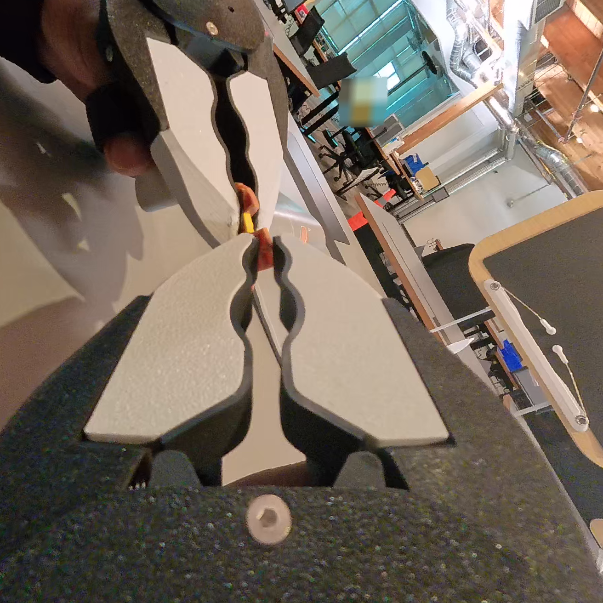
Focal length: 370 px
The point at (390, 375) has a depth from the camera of eight centimetres.
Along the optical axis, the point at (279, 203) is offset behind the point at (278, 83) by eighteen centimetres.
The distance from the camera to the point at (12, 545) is five centimetres.
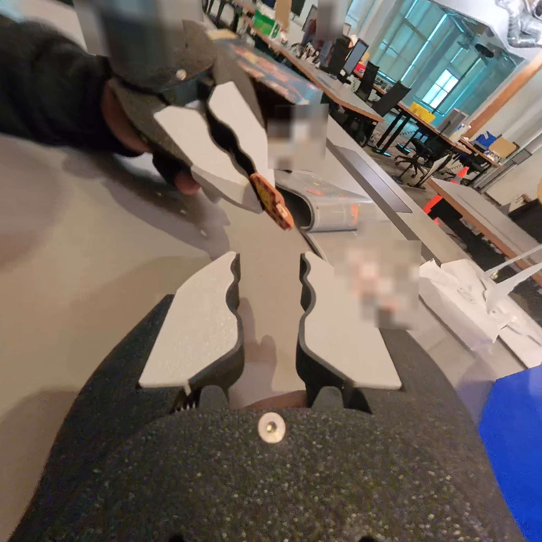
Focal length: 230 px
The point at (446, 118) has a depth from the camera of three hundred sixteen centimetres.
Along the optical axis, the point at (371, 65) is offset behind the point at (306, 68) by one hundred forty centimetres.
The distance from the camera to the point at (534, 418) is eighteen centimetres.
